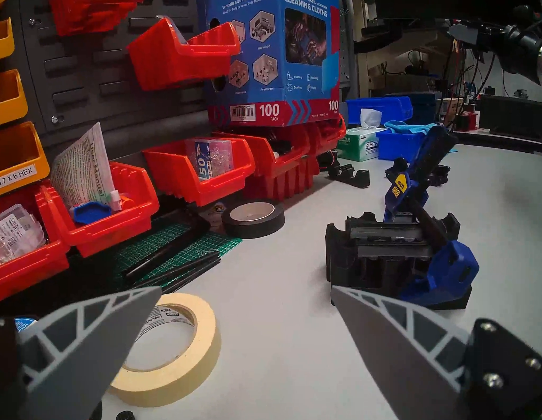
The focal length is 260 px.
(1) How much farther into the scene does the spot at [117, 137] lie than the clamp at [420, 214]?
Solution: Depth difference is 4.6 inches.
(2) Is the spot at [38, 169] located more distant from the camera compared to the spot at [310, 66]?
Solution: no
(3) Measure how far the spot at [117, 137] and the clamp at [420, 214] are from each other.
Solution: That's roughly 17.8 inches.
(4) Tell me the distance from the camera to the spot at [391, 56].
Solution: About 40.8 inches.
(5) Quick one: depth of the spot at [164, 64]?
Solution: It's roughly 12.6 inches from the lens.
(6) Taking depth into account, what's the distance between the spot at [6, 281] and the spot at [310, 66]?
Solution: Around 18.6 inches.
